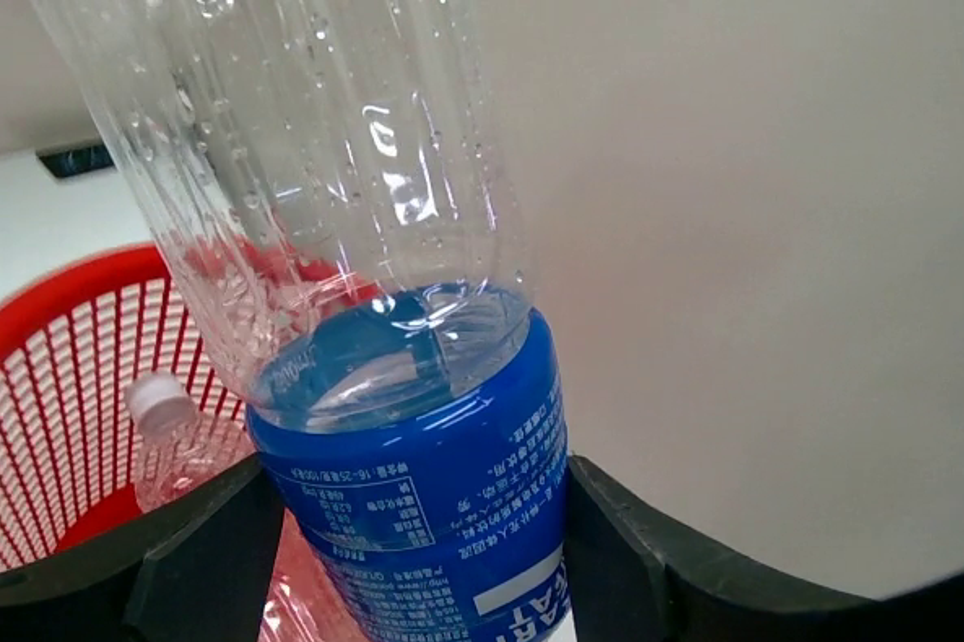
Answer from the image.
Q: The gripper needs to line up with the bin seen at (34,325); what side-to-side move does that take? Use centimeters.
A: 15.5 centimeters left
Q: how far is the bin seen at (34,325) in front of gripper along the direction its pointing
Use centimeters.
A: Approx. 9.5 centimeters
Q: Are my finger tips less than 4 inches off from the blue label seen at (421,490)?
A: Yes
